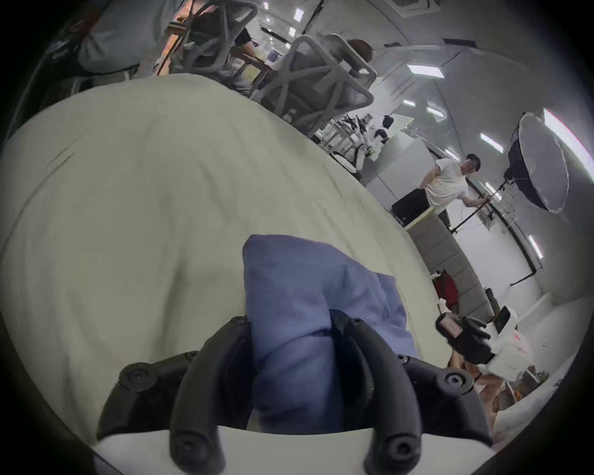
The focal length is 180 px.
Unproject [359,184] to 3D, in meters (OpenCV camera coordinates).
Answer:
(0.387, -0.332, 1.017)

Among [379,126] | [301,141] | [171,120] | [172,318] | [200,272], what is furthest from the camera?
[379,126]

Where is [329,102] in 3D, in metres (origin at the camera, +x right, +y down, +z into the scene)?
(0.169, -0.725, 0.748)

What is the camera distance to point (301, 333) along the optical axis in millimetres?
84

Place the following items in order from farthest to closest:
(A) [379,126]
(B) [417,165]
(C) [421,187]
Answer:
(B) [417,165] > (A) [379,126] > (C) [421,187]

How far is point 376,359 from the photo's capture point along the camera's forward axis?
5.7 cm

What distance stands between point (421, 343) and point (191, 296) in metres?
0.50

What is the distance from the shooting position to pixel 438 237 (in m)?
1.21

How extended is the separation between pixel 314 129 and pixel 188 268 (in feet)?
3.76

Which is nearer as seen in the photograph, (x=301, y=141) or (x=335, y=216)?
(x=335, y=216)

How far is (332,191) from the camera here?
1.575 ft

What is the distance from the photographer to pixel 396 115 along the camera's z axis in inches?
120.89

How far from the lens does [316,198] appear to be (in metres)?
0.36

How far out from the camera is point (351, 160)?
3.12 meters

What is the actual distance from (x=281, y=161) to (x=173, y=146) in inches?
9.50

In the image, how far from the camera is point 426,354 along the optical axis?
313 mm

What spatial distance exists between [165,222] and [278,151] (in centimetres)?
35.5

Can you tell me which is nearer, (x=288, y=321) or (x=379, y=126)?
(x=288, y=321)

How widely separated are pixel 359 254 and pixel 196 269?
30.3cm

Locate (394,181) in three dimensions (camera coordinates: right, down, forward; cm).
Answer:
(196.4, -115.5, 311.7)

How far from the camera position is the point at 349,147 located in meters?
3.23

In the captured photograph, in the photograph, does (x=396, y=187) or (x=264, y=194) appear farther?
(x=396, y=187)

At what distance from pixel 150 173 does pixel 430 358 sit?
66.3 centimetres
